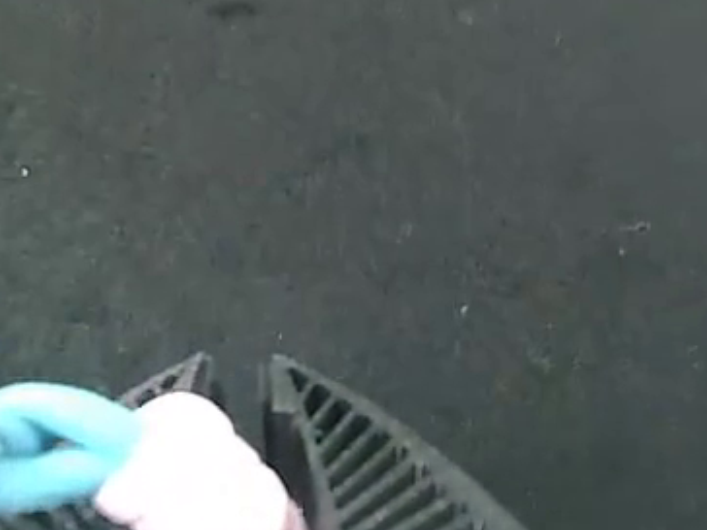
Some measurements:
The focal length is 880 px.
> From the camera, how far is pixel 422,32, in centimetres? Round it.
29 cm.
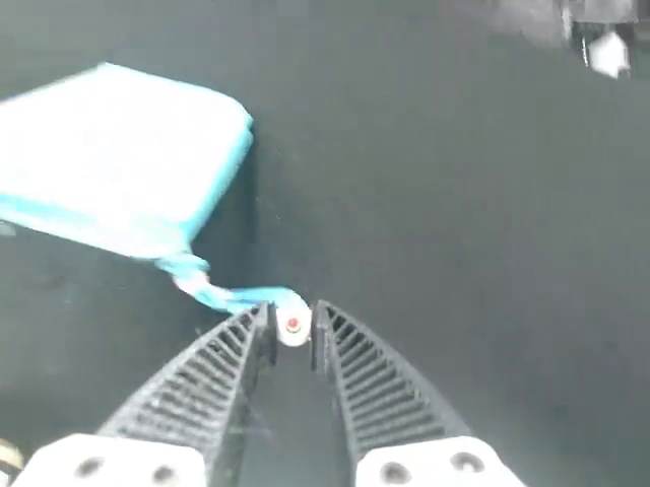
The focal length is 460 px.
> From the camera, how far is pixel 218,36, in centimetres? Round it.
42 cm.
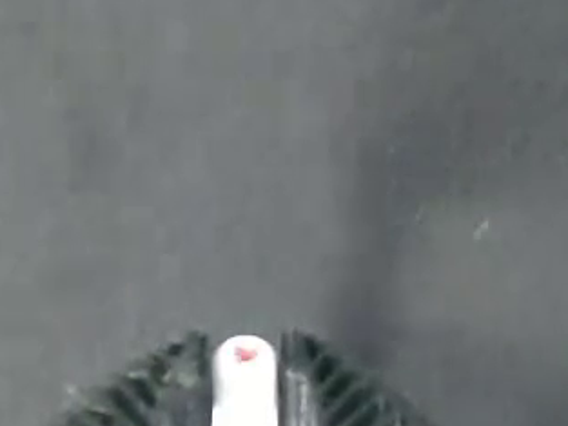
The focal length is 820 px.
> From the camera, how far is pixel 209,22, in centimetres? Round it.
14 cm.
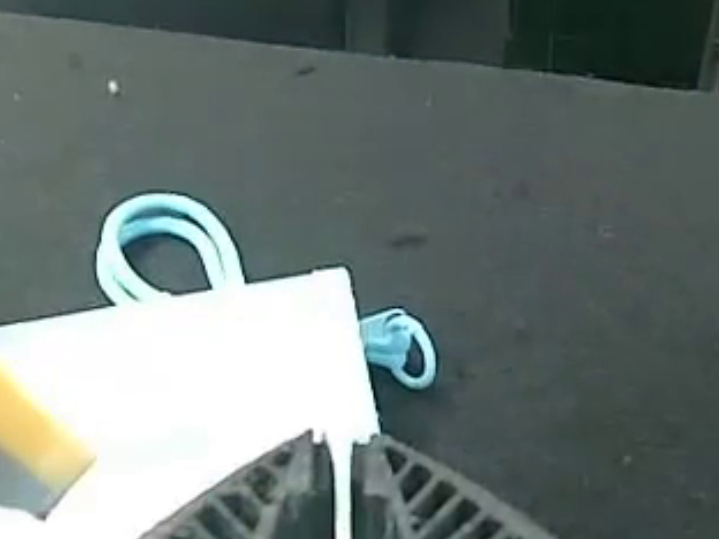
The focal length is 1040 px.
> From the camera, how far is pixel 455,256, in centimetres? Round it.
34 cm.
